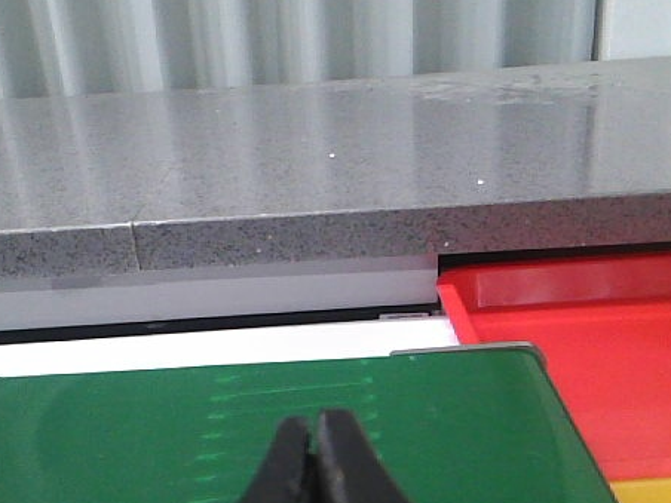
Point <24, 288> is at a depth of 54.9 cm.
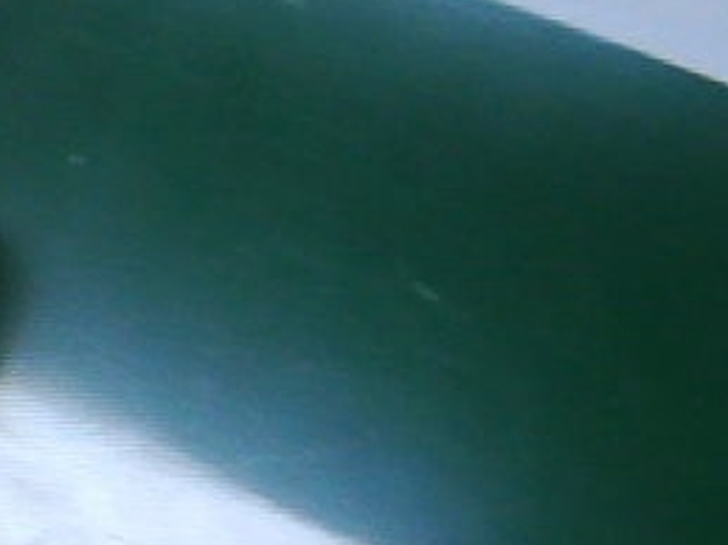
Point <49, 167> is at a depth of 23.3 cm.
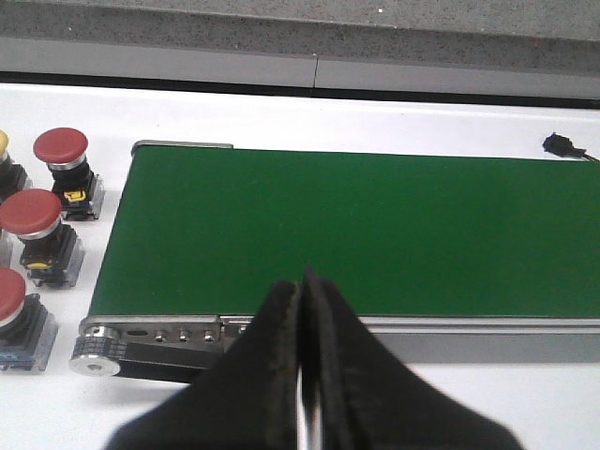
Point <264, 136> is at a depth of 49.2 cm.
